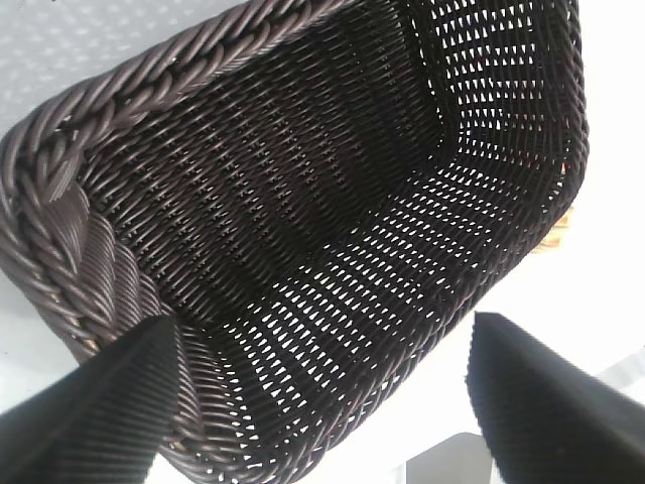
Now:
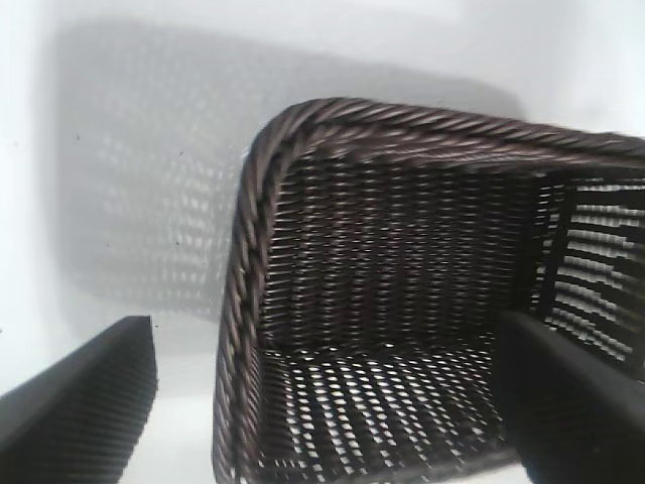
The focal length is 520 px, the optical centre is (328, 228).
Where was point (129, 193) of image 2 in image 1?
out of view
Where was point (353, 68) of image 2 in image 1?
out of view
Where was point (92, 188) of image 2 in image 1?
out of view
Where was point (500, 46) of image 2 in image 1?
out of view
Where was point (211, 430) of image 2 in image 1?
on the gripper
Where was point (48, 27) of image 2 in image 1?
out of view
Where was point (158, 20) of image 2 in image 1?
out of view
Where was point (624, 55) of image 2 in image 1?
out of view
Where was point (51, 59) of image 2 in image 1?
out of view
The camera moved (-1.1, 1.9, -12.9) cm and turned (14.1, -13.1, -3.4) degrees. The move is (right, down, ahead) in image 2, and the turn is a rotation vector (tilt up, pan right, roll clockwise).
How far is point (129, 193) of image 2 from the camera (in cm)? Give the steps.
Match in image 1: out of view, so can't triangulate
Depth by eye ≈ 39.4 cm
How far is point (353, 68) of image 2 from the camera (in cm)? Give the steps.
Match in image 1: out of view, so can't triangulate
Depth by eye ≈ 43.2 cm
